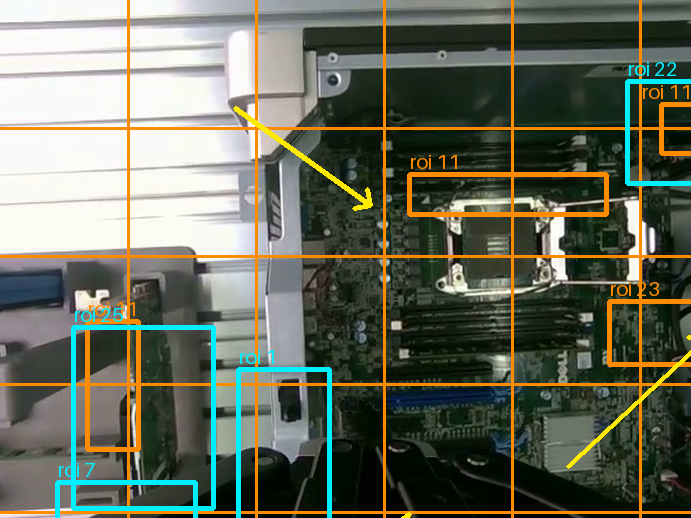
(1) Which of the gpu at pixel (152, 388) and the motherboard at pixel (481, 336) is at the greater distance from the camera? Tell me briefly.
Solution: I think the motherboard.
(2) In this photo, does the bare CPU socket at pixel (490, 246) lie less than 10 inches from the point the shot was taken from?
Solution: No.
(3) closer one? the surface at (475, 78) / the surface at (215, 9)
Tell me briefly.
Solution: It's the surface at (475, 78).
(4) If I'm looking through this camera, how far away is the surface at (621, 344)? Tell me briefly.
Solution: I'd say 14.5 inches.
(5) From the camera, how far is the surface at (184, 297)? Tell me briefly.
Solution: Depth: 14.3 inches.
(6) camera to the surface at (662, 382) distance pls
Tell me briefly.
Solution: Its depth is about 14.5 inches.
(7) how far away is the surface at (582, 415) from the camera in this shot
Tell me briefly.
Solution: Maybe 14.3 inches.
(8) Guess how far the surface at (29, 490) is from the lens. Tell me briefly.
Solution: The surface at (29, 490) sits about 14.2 inches away.
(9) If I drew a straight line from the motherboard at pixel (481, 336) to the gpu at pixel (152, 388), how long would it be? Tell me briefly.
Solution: roughly 9.7 inches
